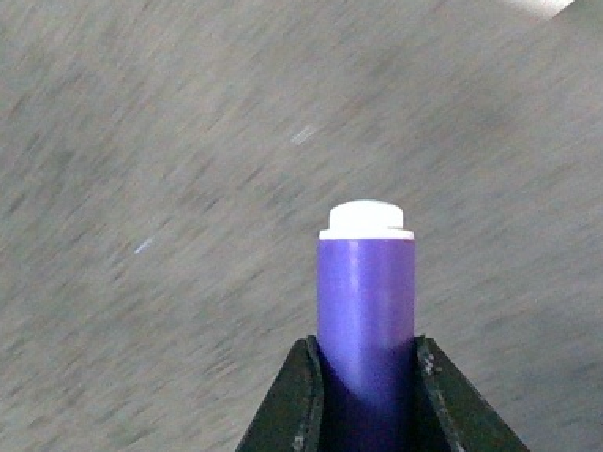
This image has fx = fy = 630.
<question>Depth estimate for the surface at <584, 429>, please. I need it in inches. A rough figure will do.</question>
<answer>Maybe 9 in.</answer>
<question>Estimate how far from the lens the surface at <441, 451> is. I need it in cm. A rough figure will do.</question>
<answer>About 8 cm from the camera.</answer>
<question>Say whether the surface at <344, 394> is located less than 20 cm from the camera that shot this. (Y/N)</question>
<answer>Y</answer>
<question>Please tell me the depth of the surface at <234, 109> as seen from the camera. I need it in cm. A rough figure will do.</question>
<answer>I'd estimate 22 cm.</answer>
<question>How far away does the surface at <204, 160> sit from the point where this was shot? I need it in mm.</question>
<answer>It's about 210 mm away.</answer>
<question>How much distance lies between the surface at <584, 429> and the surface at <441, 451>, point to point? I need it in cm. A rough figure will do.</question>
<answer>About 19 cm.</answer>
